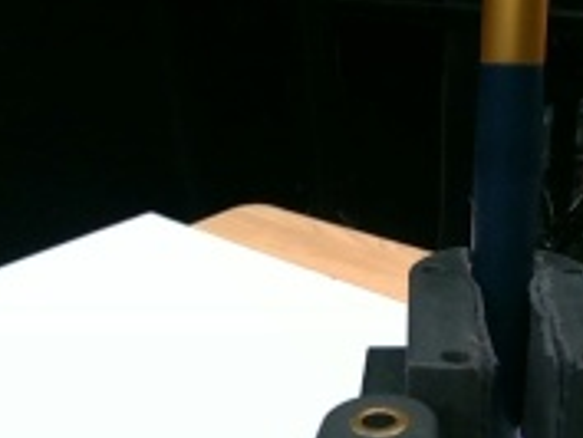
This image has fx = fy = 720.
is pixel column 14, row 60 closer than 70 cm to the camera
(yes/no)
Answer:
no
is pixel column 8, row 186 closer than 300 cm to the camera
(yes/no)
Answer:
yes
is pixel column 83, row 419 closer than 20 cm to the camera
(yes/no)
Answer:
no
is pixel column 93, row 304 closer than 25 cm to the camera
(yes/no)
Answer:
no
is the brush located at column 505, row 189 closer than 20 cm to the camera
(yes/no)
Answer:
yes
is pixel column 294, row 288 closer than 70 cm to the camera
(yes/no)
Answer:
yes
